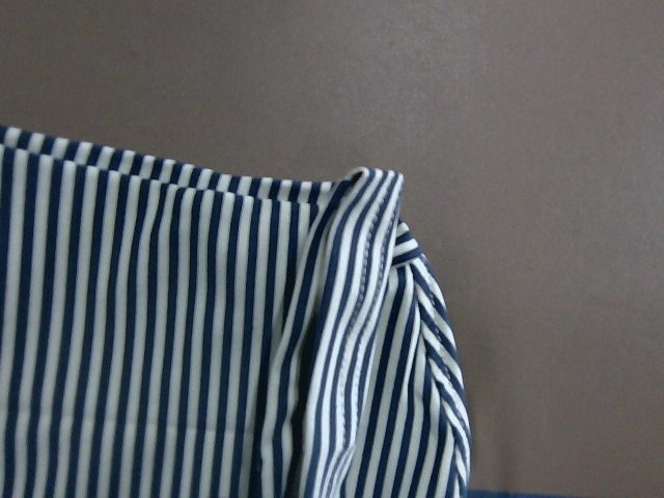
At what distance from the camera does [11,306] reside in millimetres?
146

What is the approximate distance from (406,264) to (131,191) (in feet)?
0.30

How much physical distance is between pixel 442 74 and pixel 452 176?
3.9cm

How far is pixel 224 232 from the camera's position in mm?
154

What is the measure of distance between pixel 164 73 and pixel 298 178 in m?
0.06

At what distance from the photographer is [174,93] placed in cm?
16.5

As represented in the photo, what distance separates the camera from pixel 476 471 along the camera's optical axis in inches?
6.68

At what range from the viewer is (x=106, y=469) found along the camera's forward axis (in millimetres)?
147

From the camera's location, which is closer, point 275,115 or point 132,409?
point 132,409

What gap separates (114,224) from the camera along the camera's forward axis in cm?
15.2

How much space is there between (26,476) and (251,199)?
0.355 ft

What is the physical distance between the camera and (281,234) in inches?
6.16

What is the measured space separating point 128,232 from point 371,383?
93 millimetres

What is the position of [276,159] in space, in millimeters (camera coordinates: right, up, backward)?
(-20, 31, -168)

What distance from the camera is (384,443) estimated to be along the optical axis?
16.0 centimetres

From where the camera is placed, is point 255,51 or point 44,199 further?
point 255,51

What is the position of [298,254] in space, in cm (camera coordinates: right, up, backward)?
(-1.1, -0.2, -15.6)

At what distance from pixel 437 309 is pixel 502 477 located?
6.5 cm

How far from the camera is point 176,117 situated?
6.47 inches

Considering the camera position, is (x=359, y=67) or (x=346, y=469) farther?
(x=359, y=67)

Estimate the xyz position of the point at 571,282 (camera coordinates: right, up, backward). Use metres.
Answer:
(0.090, -0.013, -0.181)
